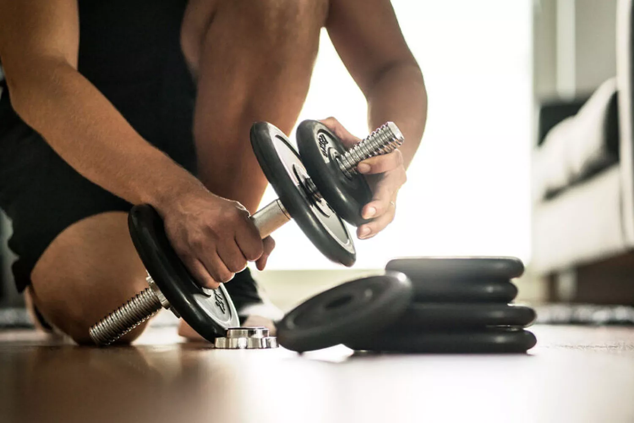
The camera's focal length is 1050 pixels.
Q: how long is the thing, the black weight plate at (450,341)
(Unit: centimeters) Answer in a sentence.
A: It measures roughly 17.4 cm.
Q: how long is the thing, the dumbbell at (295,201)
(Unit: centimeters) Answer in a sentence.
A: It measures roughly 33.3 cm.
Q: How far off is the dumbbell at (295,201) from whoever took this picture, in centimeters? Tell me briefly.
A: Estimated at 88.5 cm.
